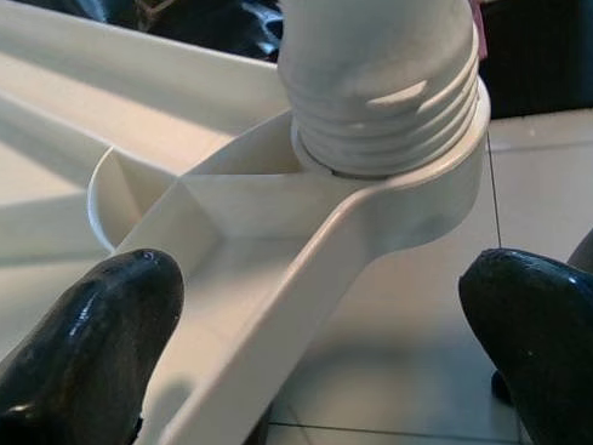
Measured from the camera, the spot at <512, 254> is 9.1 cm away.
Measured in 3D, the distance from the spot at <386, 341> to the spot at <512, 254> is 79.8 cm.
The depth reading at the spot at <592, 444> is 6.8 cm.
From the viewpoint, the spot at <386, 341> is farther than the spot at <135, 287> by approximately 77.5 cm.
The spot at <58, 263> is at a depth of 19.1 cm.
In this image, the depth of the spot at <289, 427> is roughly 83.8 cm.
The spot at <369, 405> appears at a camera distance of 83.1 cm.
